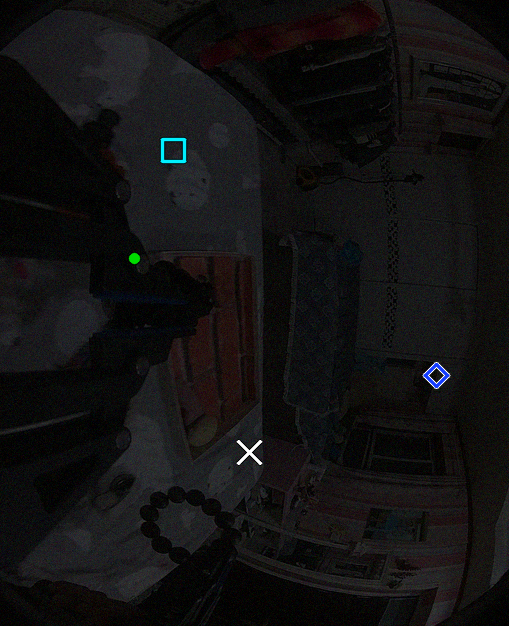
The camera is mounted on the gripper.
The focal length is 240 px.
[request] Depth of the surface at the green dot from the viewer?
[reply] 0.07 m
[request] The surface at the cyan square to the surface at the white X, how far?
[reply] 0.68 m
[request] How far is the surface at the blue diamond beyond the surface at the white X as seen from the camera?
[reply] 2.18 m
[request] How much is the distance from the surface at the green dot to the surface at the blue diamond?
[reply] 3.99 m
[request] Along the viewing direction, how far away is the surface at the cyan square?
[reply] 0.29 m
